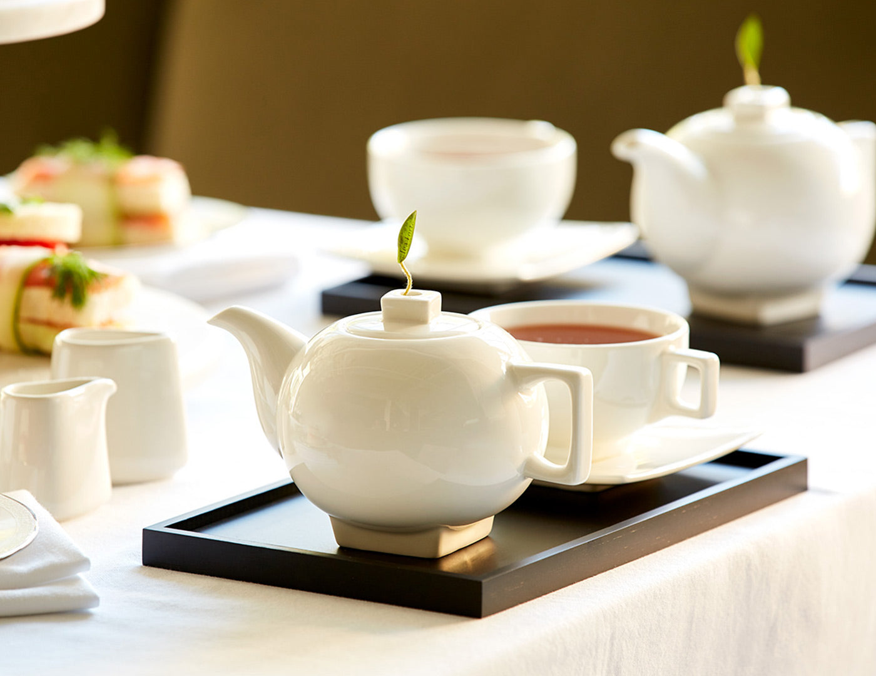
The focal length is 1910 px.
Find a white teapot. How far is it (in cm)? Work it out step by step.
Location: (410, 419)
Opposite edges: (210, 322), (589, 464)
Apparent size = √((589 − 210)² + (464 − 322)²) = 405 px
Actual size ≈ 17.5 cm
Depth = focal length × actual size / apparent size = 1910 × 17.5 / 405 = 82.5 cm
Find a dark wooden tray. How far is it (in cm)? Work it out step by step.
Location: (484, 566)
Opposite edges: (142, 561), (805, 487)
Apparent size = √((805 − 142)² + (561 − 487)²) = 667 px
Actual size ≈ 30.2 cm
Depth = focal length × actual size / apparent size = 1910 × 30.2 / 667 = 86.5 cm
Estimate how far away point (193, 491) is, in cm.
97.0
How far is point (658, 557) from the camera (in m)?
0.878
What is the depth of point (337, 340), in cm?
83.7
